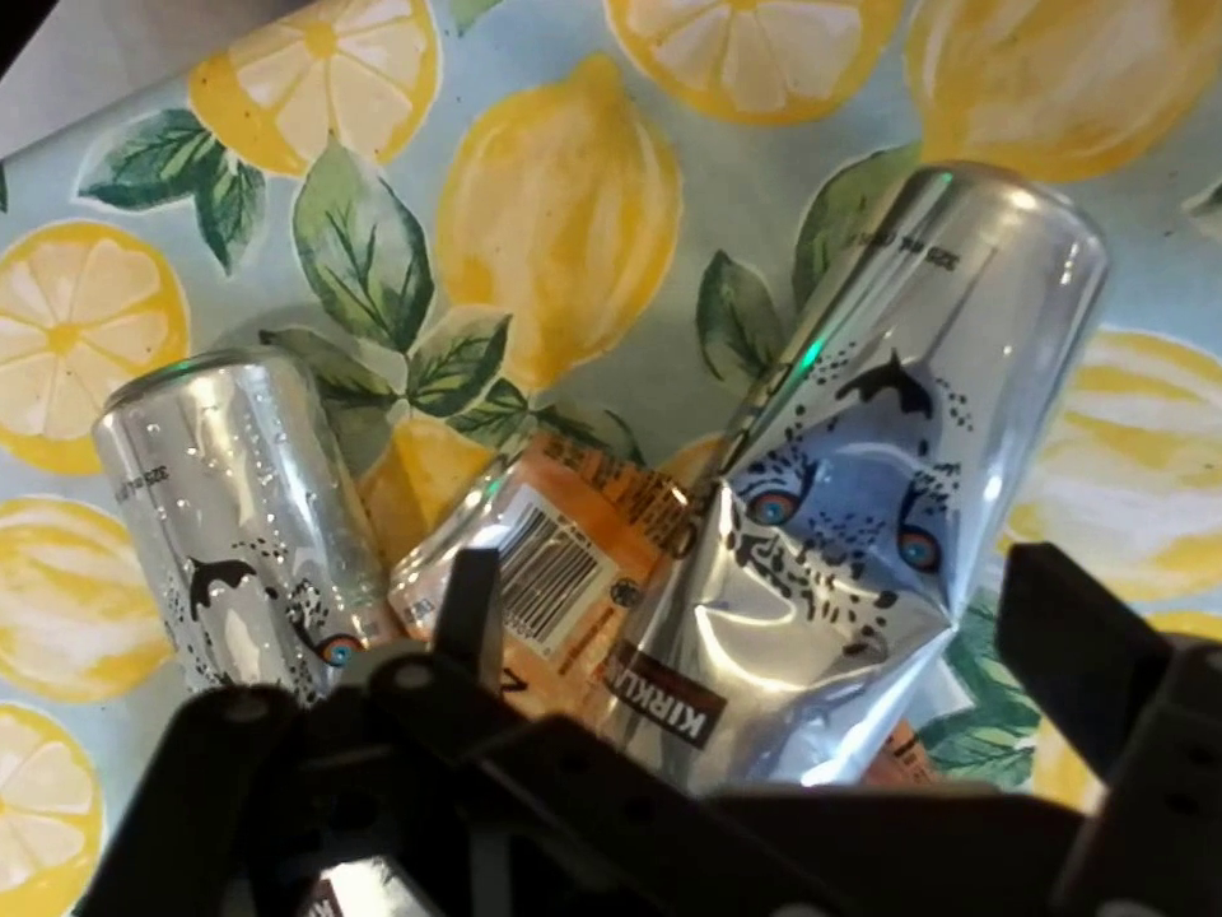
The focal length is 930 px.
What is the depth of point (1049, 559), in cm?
14.6
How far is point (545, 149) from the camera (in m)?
0.260
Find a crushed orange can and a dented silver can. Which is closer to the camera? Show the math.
Crushed orange can: at (563, 575), depth ≈ 22.4 cm
Dented silver can: at (857, 470), depth ≈ 18.6 cm
Comparison: 18.6 < 22.4
Closer: dented silver can
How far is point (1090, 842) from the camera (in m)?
0.077
